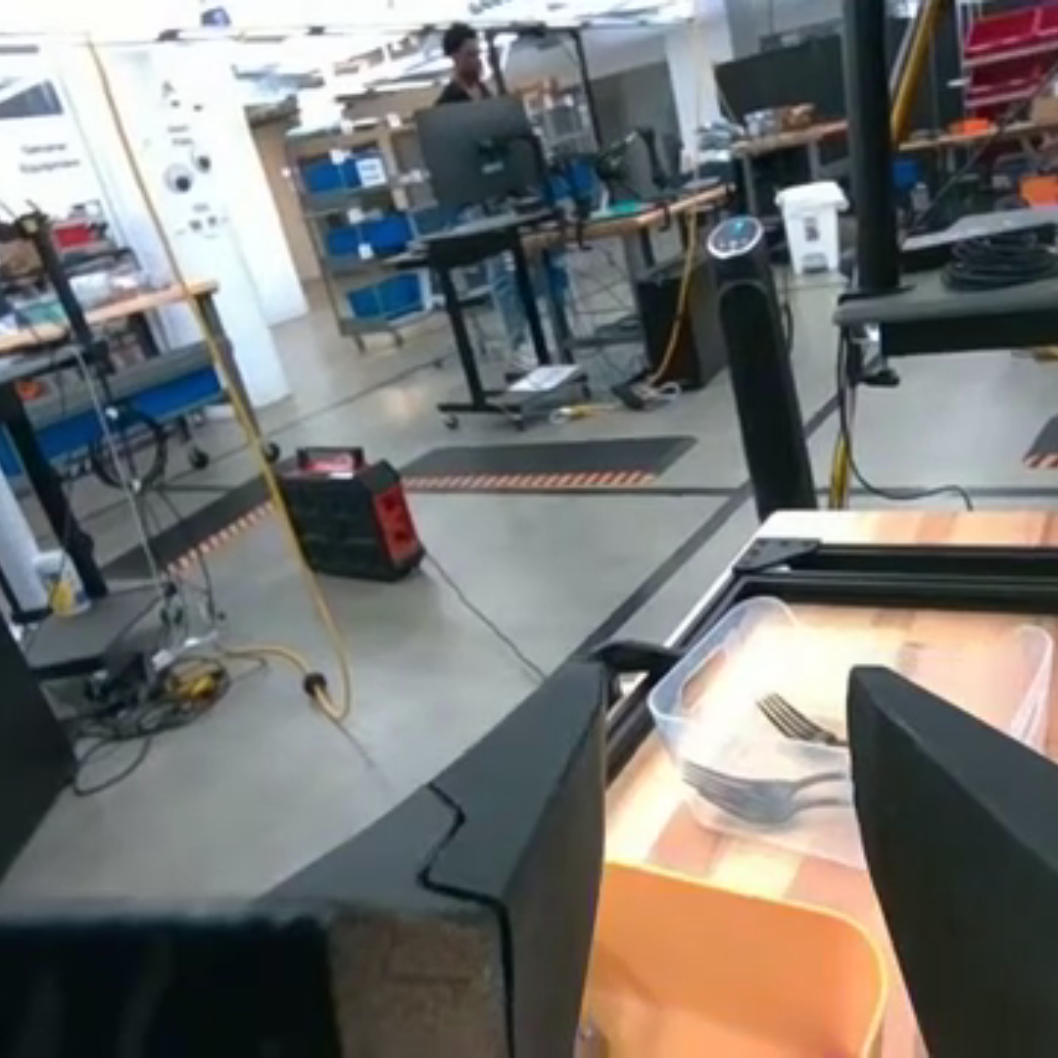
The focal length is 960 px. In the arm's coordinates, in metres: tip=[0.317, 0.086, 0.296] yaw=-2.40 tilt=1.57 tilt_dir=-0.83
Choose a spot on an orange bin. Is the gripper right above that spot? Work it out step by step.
Orange bin: at (736, 974)
Where the gripper would land: below the picture
Error right in the picture ≈ -0.020 m
Error up in the picture ≈ 0.218 m
Picture right, in the arm's axes = (cos(yaw), sin(yaw)) = (cos(-2.40), sin(-2.40)) = (-0.737, -0.675)
Picture up, in the arm's axes = (-sin(yaw), cos(yaw)) = (0.675, -0.737)
Move = error right × picture right + error up × picture up = -0.020 × (-0.737, -0.675) + 0.218 × (0.675, -0.737) = (0.162, -0.147) m
Goal = tip + move = (0.317, 0.086) + (0.162, -0.147) = (0.479, -0.061) m
Length of the move = √(0.162² + (-0.147)²) = 0.219 m
Lined up (within 0.02 m)? 0.219 ≥ 0.02, so no
